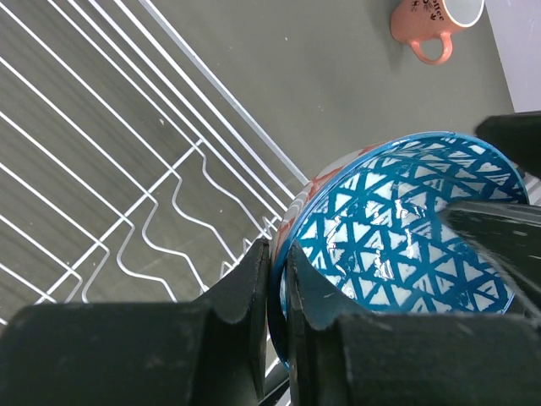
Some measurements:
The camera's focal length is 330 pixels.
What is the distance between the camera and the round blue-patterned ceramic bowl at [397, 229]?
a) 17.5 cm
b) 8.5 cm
a
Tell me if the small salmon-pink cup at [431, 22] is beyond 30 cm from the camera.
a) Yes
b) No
a
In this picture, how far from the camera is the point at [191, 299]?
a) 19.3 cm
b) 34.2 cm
b
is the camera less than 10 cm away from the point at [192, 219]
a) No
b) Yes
a
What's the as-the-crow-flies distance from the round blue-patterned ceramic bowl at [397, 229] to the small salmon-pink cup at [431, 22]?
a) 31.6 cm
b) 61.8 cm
a
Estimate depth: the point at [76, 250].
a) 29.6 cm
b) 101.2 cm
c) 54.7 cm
a
